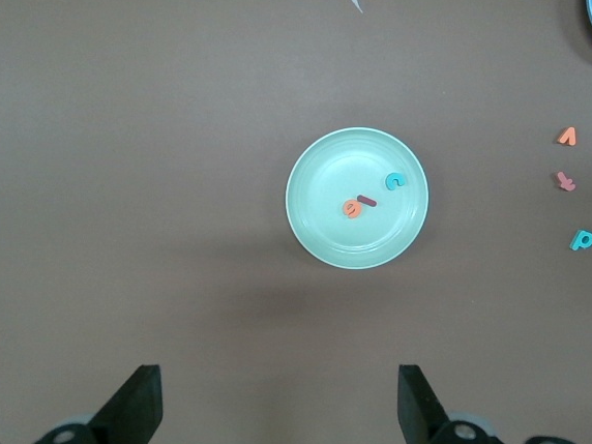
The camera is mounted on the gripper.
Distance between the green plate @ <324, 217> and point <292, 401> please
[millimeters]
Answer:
301
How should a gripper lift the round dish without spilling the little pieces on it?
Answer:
Grip the rim, keep it level
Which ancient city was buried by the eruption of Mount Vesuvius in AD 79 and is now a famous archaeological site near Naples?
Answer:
The city was Pompeii.
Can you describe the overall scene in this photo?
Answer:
A round, pale dish holding a few small coloured pieces sits on a plain grey-brown surface. More small coloured pieces lie off to the right, and two dark gripper fingers reach in from the bottom edge.
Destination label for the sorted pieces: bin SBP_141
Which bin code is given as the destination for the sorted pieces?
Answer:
The sorted pieces should go to bin SBP_141.
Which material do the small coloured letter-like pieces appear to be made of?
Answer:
Plastic
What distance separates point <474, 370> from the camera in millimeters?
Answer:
619
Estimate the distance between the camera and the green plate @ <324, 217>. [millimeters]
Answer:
579
